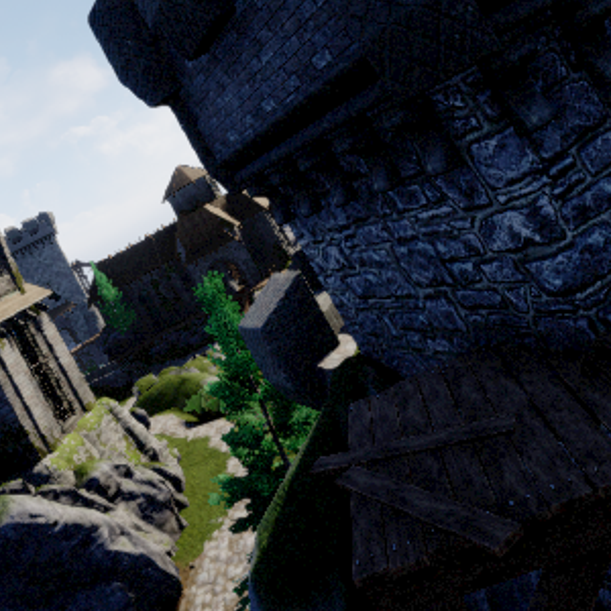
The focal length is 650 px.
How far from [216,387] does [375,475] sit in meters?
12.9

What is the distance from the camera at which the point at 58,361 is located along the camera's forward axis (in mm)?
29559

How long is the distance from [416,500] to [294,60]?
413cm

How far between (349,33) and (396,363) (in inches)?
212

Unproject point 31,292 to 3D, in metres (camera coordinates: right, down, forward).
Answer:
(-13.06, -0.58, 29.62)

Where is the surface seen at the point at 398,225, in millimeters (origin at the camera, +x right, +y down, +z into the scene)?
(1001, -961, 7694)

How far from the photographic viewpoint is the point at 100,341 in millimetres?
66011

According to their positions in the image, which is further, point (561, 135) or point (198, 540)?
point (198, 540)

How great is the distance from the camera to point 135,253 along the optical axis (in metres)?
67.7

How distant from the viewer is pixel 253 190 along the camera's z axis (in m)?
9.62

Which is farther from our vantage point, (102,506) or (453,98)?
(102,506)

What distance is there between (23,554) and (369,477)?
18.6m

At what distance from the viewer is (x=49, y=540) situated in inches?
839

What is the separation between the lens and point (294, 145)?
301 inches

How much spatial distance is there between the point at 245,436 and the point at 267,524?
892cm

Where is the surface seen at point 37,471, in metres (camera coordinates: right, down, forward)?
(-10.53, 6.39, 25.45)

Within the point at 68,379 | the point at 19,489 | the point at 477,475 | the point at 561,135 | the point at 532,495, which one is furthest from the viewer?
the point at 68,379

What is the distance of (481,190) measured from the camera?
245 inches

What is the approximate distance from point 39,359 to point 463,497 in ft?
84.9

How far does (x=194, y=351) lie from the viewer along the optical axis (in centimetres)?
5958

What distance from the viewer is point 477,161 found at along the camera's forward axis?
19.8 ft

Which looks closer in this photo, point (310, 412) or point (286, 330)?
point (286, 330)

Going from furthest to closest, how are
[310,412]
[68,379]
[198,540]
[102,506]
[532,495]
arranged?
[68,379], [198,540], [102,506], [310,412], [532,495]
